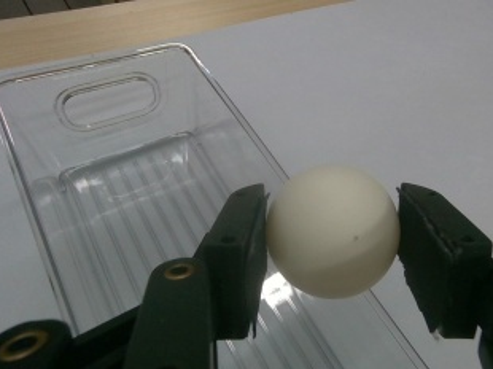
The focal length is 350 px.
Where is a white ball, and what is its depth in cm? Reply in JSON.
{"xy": [333, 223], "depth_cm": 8.5}
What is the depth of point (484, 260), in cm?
6.9
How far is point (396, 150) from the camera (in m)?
0.285
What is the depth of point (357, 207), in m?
0.087
